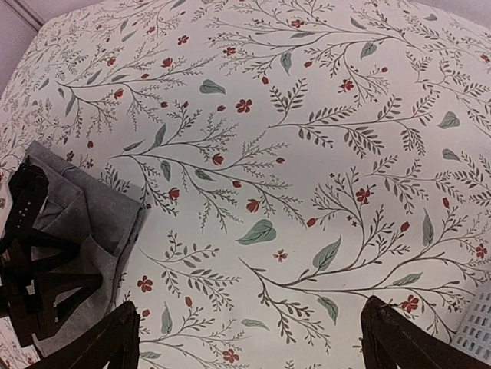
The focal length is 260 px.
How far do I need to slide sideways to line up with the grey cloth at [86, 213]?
For the grey cloth at [86, 213]: 17.0 cm left.
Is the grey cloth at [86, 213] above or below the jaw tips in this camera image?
The grey cloth at [86, 213] appears above the jaw tips in the camera image.
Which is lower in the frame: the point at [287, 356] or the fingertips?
In the frame, the point at [287, 356] appears lower than the fingertips.
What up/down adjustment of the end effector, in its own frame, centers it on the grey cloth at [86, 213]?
It's 4.3 cm down in the gripper's frame.
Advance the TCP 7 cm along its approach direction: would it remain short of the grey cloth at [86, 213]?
Yes.
